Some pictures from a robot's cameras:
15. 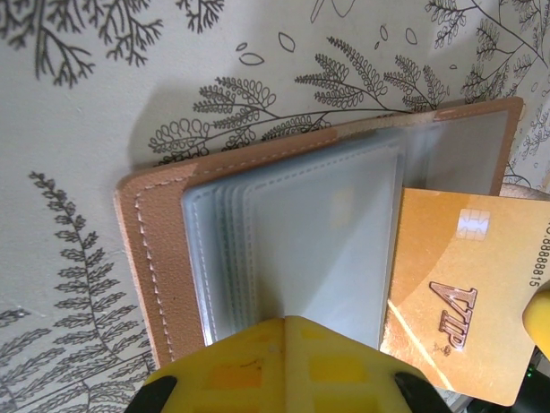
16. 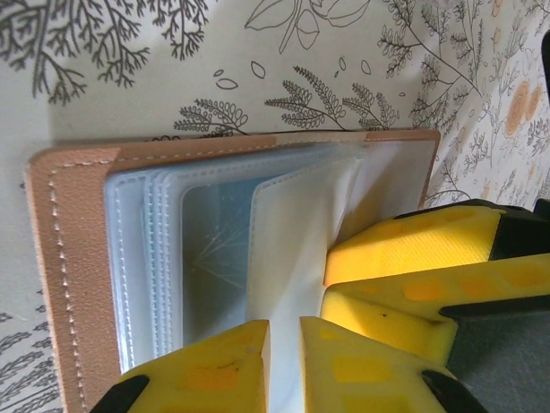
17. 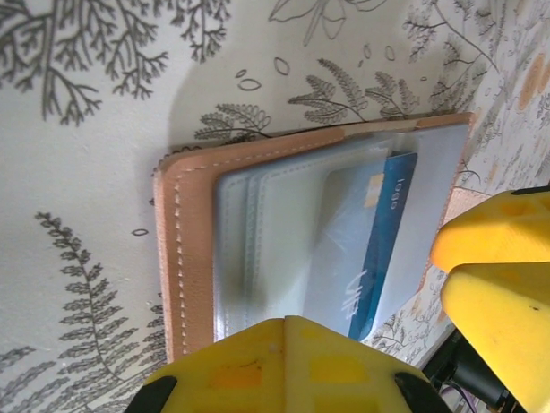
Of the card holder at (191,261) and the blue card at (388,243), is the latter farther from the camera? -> Yes.
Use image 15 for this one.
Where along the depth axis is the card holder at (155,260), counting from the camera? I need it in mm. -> I'd estimate 72 millimeters.
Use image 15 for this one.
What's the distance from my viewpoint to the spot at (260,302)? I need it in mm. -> That's 86 millimeters.
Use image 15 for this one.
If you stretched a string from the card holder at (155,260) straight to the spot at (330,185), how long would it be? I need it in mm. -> That's roughly 45 millimeters.
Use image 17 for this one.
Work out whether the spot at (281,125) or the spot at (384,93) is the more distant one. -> That would be the spot at (384,93).
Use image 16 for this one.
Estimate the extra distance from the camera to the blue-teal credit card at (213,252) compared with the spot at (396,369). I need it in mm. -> Looks like 25 millimeters.
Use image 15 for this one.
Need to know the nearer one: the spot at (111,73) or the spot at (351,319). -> The spot at (111,73) is in front.
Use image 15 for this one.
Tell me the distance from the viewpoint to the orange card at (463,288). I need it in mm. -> It's 116 millimeters away.
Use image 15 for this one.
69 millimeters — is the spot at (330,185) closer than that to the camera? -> No.
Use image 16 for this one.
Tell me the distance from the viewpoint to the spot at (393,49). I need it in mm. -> I'd say 127 millimeters.
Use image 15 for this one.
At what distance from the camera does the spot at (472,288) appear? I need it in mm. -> The camera is 114 millimeters from the spot at (472,288).
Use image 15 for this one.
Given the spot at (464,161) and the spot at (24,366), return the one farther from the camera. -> The spot at (464,161), I'd say.
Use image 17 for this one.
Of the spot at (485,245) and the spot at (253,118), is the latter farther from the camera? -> No.
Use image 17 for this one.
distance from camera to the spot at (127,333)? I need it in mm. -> 80 millimeters or so.
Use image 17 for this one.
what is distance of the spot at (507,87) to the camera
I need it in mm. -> About 210 millimeters from the camera.
